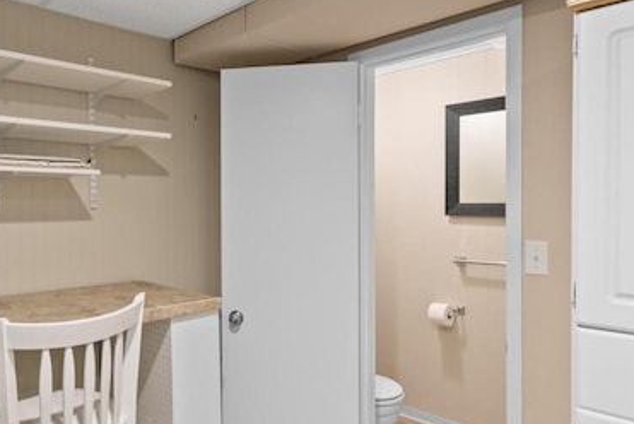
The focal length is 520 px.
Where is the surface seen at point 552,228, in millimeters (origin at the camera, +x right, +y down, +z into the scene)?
(814, 56, 1932)

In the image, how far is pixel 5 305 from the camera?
185 centimetres

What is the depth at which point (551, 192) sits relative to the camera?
6.36 ft

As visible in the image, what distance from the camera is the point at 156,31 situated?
2.49 meters

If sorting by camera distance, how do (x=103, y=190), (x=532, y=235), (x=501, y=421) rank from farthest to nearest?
(x=501, y=421)
(x=103, y=190)
(x=532, y=235)

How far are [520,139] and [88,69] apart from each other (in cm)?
169

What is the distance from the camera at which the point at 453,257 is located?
3353mm

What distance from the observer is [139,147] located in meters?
2.50

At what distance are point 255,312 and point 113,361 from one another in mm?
950

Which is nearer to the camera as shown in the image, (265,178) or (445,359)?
(265,178)

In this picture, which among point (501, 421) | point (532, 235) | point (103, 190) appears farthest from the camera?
point (501, 421)

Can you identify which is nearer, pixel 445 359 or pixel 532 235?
pixel 532 235

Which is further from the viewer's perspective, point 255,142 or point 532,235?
point 255,142

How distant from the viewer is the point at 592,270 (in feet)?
4.81

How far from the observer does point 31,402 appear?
164cm

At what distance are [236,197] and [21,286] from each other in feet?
3.43

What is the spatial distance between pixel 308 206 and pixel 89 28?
133cm

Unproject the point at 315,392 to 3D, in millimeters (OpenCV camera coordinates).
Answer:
(-19, 845, 2452)

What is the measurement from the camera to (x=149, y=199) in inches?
100

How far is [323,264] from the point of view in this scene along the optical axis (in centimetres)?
245

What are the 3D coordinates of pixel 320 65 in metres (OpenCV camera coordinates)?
(0.01, -0.69, 2.45)

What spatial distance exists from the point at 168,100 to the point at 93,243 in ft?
2.77

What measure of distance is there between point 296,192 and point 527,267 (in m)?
1.02
